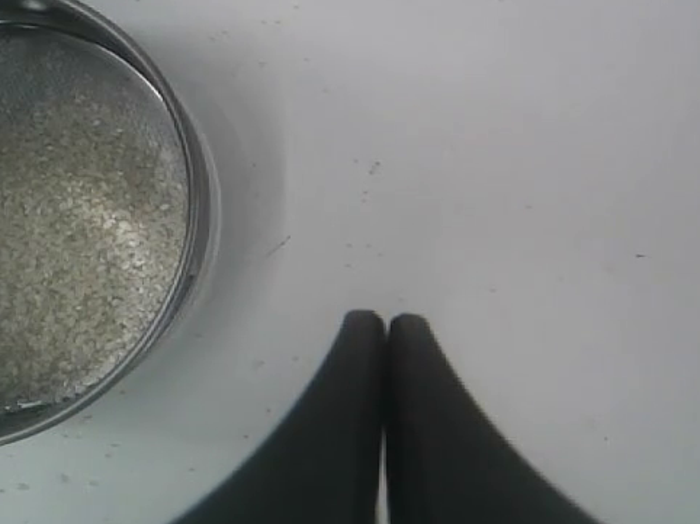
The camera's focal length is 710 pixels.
Along the viewing direction, how far away is the point at <555, 341>?
36.5 centimeters
I need the actual distance from the sieve at <202, 231> to the point at <201, 417>, not the on-screen one.
9.4 centimeters
Guess how far the sieve at <202, 231> is from the lens.
36.7 centimeters
Tell me the distance between the camera and the point at <128, 306>.
38.1 centimeters
